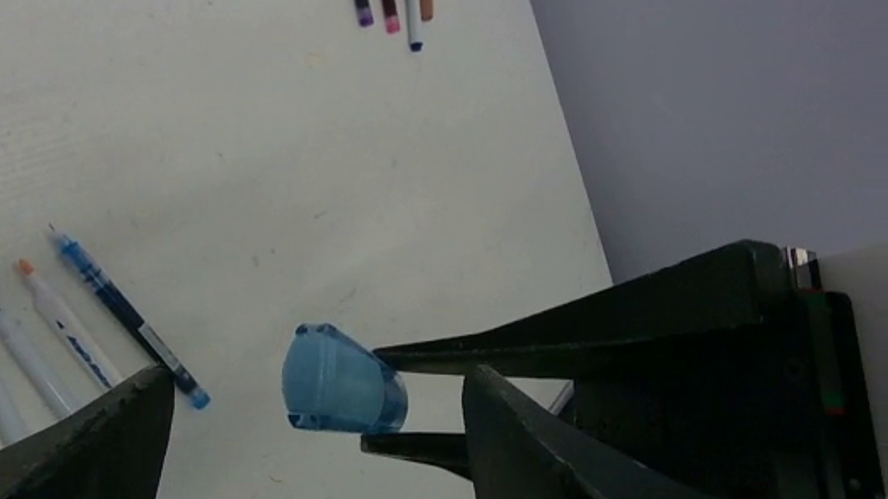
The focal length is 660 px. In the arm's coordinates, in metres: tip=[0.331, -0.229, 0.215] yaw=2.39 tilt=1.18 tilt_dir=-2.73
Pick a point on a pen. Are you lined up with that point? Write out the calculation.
Pen: at (73, 252)
Spot straight below the gripper: (26, 368)
Error right in the picture ≈ 0.016 m
Error up in the picture ≈ 0.055 m
Picture right, in the arm's axes = (cos(yaw), sin(yaw)) = (cos(2.39), sin(2.39)) = (-0.731, 0.683)
Picture up, in the arm's axes = (-sin(yaw), cos(yaw)) = (-0.683, -0.731)
Move = error right × picture right + error up × picture up = 0.016 × (-0.731, 0.683) + 0.055 × (-0.683, -0.731) = (-0.049, -0.029) m
New position = tip + move = (0.331, -0.229) + (-0.049, -0.029) = (0.282, -0.258) m
Distance to move = √((-0.049)² + (-0.029)²) = 0.057 m
Lined up (within 0.02 m)? 0.057 ≥ 0.02, so no
